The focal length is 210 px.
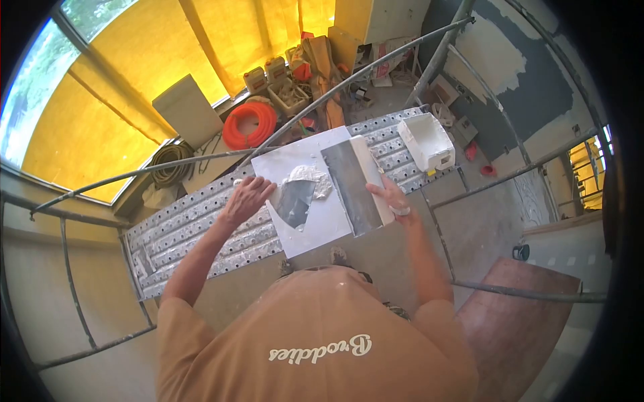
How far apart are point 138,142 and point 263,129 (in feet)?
3.671

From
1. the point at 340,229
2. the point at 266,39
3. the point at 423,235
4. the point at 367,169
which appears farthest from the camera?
the point at 266,39

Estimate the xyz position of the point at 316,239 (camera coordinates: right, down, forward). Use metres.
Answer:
(0.048, 0.114, 0.746)

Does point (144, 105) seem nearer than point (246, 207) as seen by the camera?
No

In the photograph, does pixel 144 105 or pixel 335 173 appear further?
pixel 144 105

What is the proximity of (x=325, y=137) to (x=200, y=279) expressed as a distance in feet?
2.252

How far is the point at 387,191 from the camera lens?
0.476 m

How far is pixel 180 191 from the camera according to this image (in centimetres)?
171.6

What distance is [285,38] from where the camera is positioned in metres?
1.213

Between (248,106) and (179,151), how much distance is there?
69.1cm

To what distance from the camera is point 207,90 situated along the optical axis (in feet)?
4.197

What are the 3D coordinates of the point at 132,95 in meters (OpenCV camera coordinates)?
(-1.191, -0.781, 0.891)

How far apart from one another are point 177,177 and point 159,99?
0.682 metres

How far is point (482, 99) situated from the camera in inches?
45.24

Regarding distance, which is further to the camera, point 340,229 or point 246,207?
point 340,229

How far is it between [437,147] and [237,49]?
4.795ft

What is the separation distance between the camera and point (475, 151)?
1493 millimetres

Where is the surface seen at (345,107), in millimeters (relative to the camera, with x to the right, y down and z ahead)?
(348, -837, 1551)

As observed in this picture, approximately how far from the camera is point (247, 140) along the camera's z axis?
4.640 feet

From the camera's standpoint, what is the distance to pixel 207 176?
1.554 meters

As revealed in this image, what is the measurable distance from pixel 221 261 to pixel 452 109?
2.466 meters

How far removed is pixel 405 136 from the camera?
30.33 inches

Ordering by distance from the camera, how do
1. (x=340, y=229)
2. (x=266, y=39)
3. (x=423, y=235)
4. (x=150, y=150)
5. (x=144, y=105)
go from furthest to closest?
(x=150, y=150) → (x=266, y=39) → (x=144, y=105) → (x=340, y=229) → (x=423, y=235)
